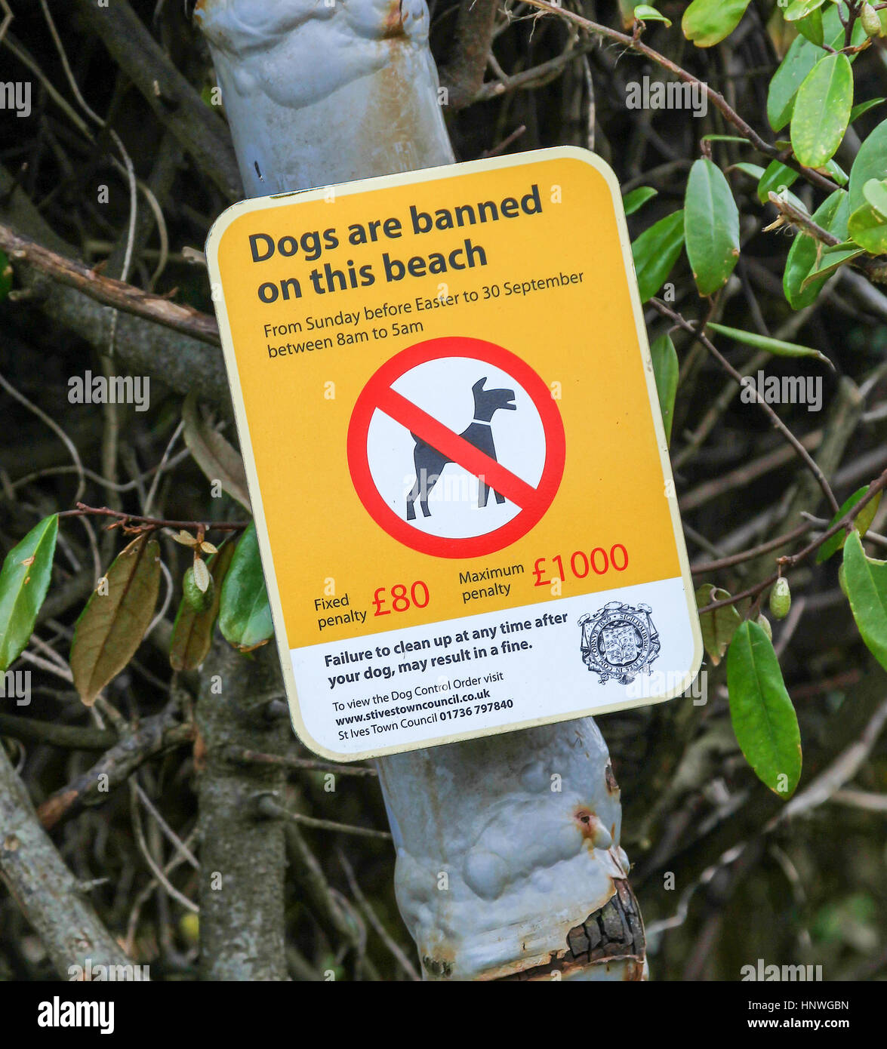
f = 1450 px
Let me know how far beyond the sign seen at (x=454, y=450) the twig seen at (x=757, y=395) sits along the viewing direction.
24.1 centimetres
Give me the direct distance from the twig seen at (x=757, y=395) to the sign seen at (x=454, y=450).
31.7 centimetres
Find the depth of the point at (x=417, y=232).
70.9 centimetres
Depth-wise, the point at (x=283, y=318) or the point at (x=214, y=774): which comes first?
the point at (x=283, y=318)
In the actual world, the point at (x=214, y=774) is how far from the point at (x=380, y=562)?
44.9 centimetres
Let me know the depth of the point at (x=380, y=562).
70.8 centimetres
